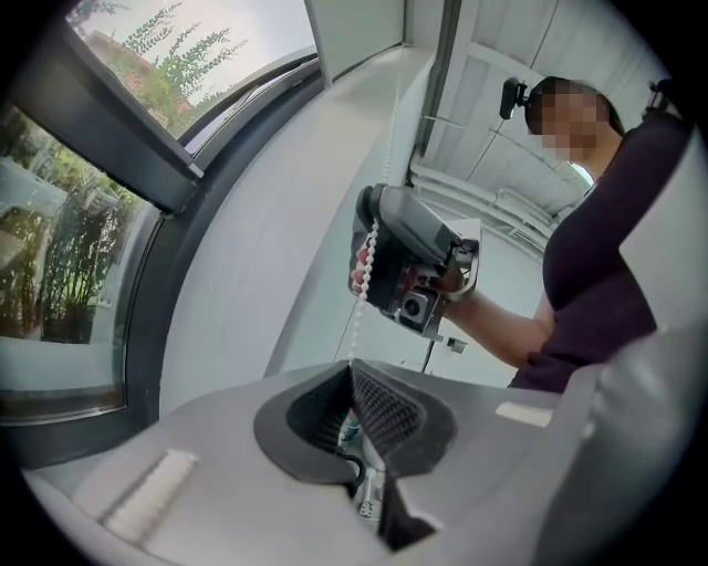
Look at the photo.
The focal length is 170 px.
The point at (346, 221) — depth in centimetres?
26.5 centimeters
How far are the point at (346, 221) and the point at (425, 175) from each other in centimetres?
181.8 centimeters
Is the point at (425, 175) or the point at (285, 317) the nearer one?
the point at (285, 317)
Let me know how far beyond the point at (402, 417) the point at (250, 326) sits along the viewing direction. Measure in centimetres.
14.0 centimeters
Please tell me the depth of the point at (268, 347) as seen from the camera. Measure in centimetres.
19.2 centimeters
